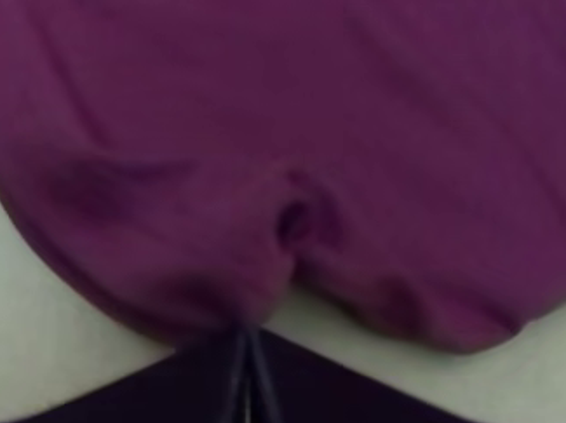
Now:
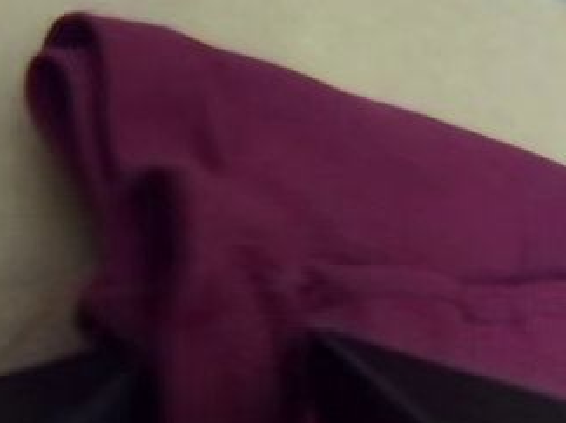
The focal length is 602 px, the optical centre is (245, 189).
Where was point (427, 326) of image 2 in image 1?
out of view
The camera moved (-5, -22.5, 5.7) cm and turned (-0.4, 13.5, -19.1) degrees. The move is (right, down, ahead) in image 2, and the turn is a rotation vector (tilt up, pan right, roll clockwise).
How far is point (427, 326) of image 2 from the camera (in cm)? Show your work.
Same point in image 1: out of view, so can't triangulate
Depth by eye ~ 14.8 cm
